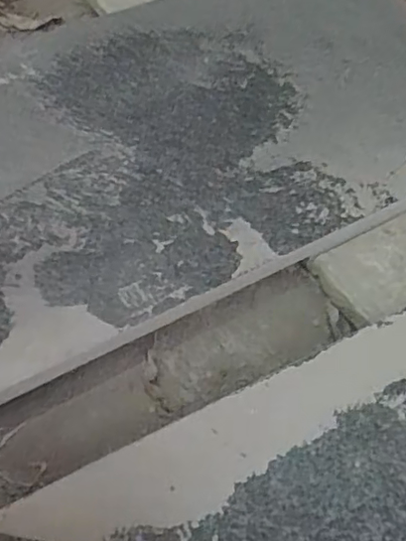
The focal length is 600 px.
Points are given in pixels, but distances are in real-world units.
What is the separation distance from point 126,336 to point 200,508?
129 millimetres

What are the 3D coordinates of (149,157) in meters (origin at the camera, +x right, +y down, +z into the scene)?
(-0.048, -0.102, 0.533)

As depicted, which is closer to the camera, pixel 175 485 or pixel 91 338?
pixel 175 485

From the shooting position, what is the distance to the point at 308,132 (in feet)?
1.810

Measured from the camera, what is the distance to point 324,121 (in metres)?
0.563

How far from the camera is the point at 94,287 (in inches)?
17.90

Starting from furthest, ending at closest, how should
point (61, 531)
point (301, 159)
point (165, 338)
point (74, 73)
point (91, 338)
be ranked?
point (74, 73), point (301, 159), point (165, 338), point (91, 338), point (61, 531)

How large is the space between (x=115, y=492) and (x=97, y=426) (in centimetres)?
8.0

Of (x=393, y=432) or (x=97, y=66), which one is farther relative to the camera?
(x=97, y=66)

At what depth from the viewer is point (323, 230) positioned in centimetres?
48.4

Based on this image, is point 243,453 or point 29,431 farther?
point 29,431

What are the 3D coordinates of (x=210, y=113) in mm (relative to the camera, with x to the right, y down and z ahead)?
(8, -151, 572)

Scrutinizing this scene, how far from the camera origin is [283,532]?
35.4 centimetres

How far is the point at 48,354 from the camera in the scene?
0.421m

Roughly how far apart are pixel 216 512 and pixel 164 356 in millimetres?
136

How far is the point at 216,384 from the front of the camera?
460 millimetres

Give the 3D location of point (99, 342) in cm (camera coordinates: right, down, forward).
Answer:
(-7.3, 5.1, 42.6)

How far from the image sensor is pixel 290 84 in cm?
58.9

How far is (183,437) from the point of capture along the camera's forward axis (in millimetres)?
386

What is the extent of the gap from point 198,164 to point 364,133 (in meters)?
0.156

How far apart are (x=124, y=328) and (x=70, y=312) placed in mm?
43

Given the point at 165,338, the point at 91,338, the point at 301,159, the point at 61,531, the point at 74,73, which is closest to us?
the point at 61,531

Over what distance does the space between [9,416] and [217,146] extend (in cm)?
28.6
